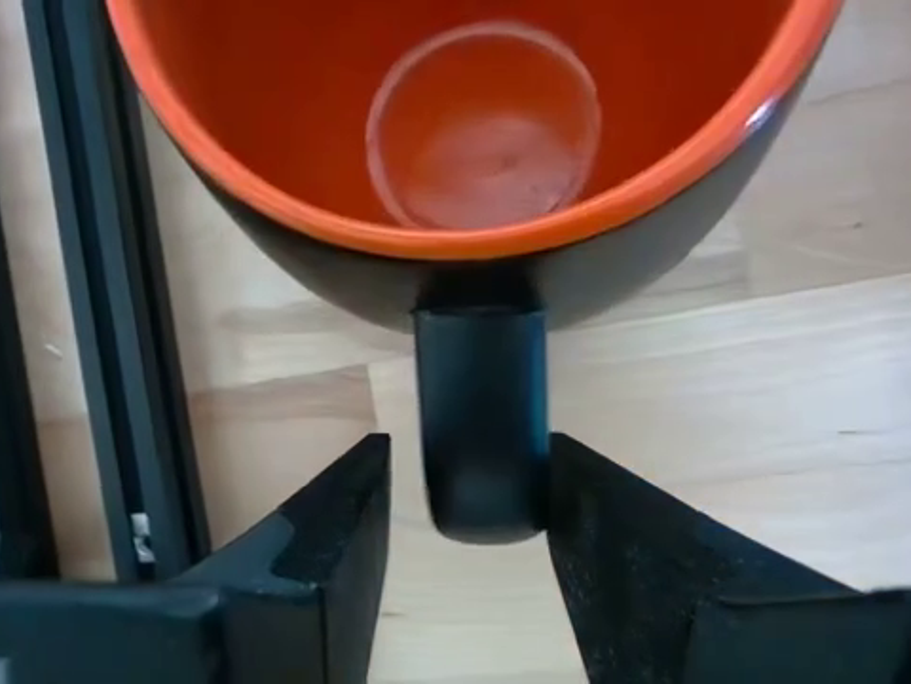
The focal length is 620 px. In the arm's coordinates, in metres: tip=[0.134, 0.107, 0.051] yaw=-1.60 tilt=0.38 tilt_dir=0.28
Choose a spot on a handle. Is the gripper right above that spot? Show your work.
Handle: at (483, 354)
Going straight down, the gripper lands at: (462, 455)
Error right in the image ~ 0.004 m
Error up in the image ~ 0.017 m
Image right, in the arm's axes = (cos(yaw), sin(yaw)) = (cos(-1.60), sin(-1.60)) = (-0.029, -1.000)
Image up, in the arm's axes = (-sin(yaw), cos(yaw)) = (1.000, -0.029)
Move = error right * image right + error up * image up = 0.004 * (-0.029, -1.000) + 0.017 * (1.000, -0.029) = (0.017, -0.004) m
Goal = tip + move = (0.134, 0.107) + (0.017, -0.004) = (0.151, 0.103) m
Length of the move = sqrt(0.017**2 + (-0.004)**2) = 0.017 m
Lined up (within 0.02 m)? 0.017 < 0.02, so yes
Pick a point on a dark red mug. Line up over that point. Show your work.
Dark red mug: at (473, 158)
Going straight down, the gripper lands at: (462, 455)
Error right in the image ~ 0.001 m
Error up in the image ~ 0.065 m
Image right, in the arm's axes = (cos(yaw), sin(yaw)) = (cos(-1.60), sin(-1.60)) = (-0.029, -1.000)
Image up, in the arm's axes = (-sin(yaw), cos(yaw)) = (1.000, -0.029)
Move = error right * image right + error up * image up = 0.001 * (-0.029, -1.000) + 0.065 * (1.000, -0.029) = (0.065, -0.003) m
Goal = tip + move = (0.134, 0.107) + (0.065, -0.003) = (0.199, 0.104) m
Length of the move = sqrt(0.065**2 + (-0.003)**2) = 0.065 m
Lined up to begin with (within 0.02 m)? 0.065 >= 0.02, so no
